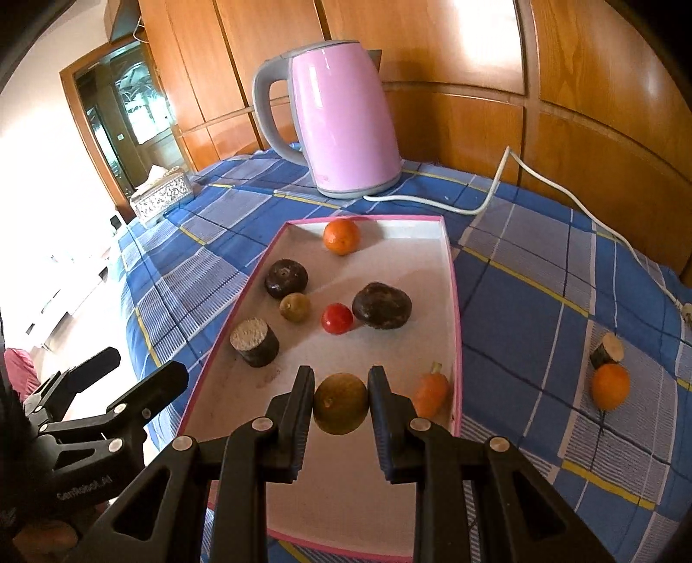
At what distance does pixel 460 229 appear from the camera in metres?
0.288

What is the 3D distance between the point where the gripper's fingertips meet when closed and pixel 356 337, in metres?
0.090

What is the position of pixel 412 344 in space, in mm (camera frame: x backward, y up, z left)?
(-203, -33, -57)

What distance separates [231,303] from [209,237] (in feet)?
0.668

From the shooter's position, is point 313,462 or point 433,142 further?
point 433,142

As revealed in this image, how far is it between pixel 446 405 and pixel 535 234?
0.260 meters

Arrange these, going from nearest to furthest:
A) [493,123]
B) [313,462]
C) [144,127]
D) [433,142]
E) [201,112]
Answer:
[313,462], [493,123], [433,142], [201,112], [144,127]

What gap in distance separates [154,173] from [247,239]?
1.522 feet

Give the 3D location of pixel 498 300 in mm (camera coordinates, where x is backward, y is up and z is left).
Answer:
(-220, 2, -149)

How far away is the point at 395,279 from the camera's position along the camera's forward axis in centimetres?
25.3

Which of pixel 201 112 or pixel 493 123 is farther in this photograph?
pixel 201 112

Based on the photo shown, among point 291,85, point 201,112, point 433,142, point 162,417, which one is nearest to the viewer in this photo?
point 162,417

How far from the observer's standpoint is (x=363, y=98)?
273mm

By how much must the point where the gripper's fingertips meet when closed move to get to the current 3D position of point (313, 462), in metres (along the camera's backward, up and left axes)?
(-0.029, -0.073, 0.019)

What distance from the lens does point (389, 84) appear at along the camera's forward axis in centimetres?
36.7

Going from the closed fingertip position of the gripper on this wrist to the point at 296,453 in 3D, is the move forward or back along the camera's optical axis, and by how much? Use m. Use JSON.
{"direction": "back", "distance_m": 0.058}

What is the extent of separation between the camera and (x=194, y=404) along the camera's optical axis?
17.6cm

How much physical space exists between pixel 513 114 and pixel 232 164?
777mm

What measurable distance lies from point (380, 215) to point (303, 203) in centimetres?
17.1

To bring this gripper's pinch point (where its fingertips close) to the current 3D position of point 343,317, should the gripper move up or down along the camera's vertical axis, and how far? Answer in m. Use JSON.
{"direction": "up", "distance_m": 0.025}

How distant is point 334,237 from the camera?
27.1 centimetres

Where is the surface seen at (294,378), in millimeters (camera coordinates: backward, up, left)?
(-205, -60, 37)

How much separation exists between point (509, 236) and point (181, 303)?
0.420 meters

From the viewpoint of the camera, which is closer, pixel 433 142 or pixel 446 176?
pixel 446 176

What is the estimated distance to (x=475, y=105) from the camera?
0.994 feet

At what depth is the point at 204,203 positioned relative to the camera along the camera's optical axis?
0.543m

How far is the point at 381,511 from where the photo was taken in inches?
5.05
